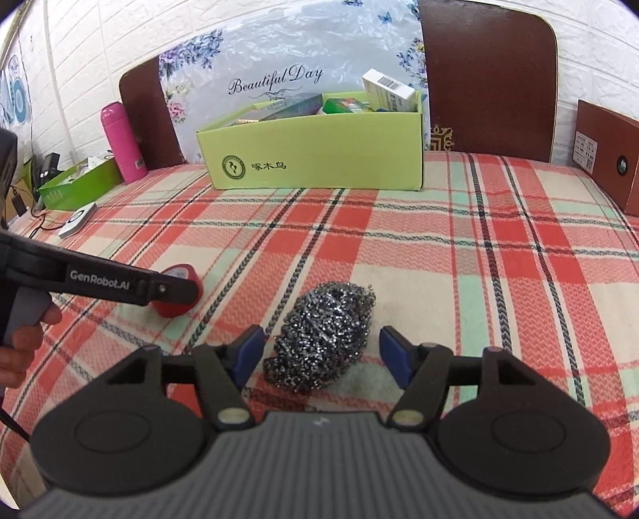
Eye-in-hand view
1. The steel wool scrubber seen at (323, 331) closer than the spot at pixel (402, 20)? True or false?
True.
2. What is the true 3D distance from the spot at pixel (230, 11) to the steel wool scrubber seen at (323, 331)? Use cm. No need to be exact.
Close to 55 centimetres.
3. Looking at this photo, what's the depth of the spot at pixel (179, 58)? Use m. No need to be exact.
Looks like 0.42 metres.
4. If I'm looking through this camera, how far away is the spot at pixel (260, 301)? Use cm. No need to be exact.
The camera is 22 centimetres from the spot at pixel (260, 301).
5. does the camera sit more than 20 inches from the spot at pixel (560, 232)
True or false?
False.
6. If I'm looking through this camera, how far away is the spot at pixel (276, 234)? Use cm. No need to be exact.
28 centimetres or so.
